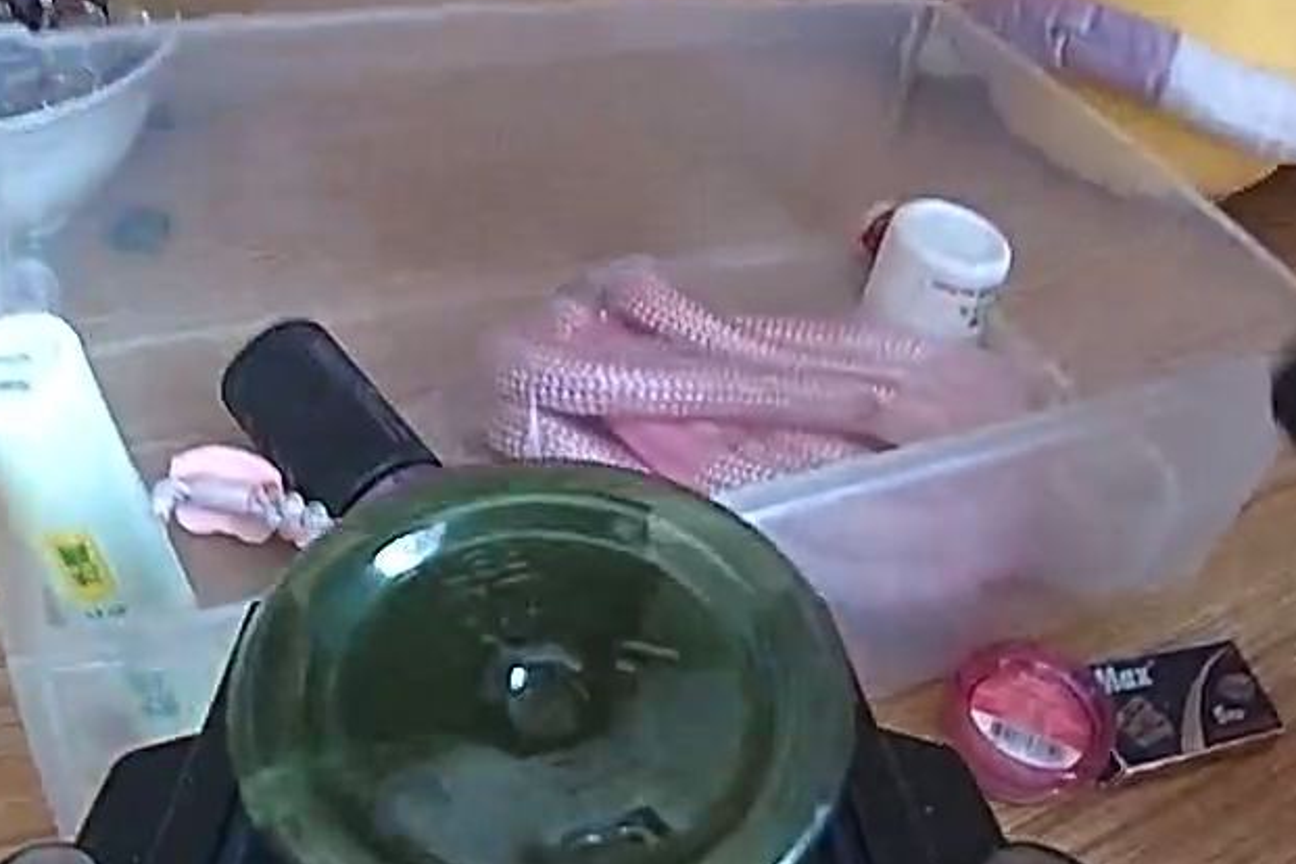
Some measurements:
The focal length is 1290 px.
1. If the dark purple bottle near (322, 403) were pushed sideways toward the image's middle, would it go right or left?
right
2. If the only one of the dark purple bottle near (322, 403) and the pale green tube left unmoved is the one nearest the lens, is the pale green tube left unmoved?
yes
3. A person stands in front of the camera, facing it. Which of their hands, right or left, is farther from the dark purple bottle near (322, 403)?
left
4. Suppose someone stood far beyond both objects, looking straight back toward the camera. Which would be farther from them, the dark purple bottle near (322, 403) or the pale green tube?
the pale green tube
